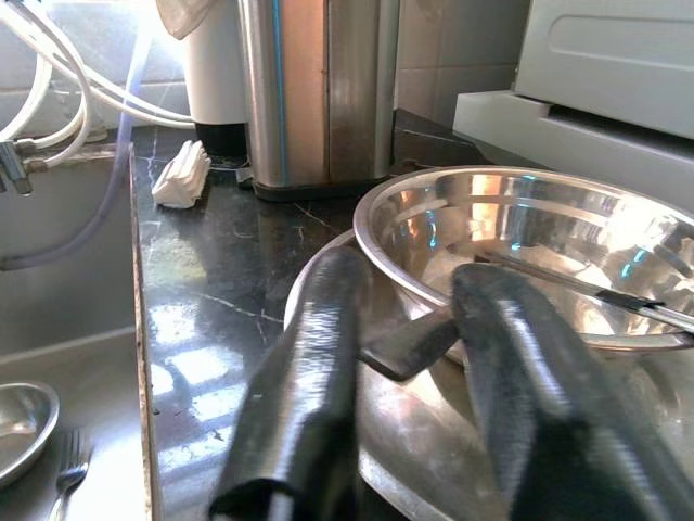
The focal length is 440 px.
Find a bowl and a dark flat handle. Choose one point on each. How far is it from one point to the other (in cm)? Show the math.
Bowl: pixel (521, 233), depth ≈ 22.1 cm
Dark flat handle: pixel (407, 343), depth ≈ 9.2 cm
Gap in the image plane ≈ 7.9 cm
Depth gap = 22.1 − 9.2 = 12.9 cm
Total distance = √(gap in the image plane² + depth gap²) = √(7.9² + 12.9²) = 15.1 cm
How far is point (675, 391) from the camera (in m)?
0.163
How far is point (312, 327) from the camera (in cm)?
6.8
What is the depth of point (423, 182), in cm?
21.7
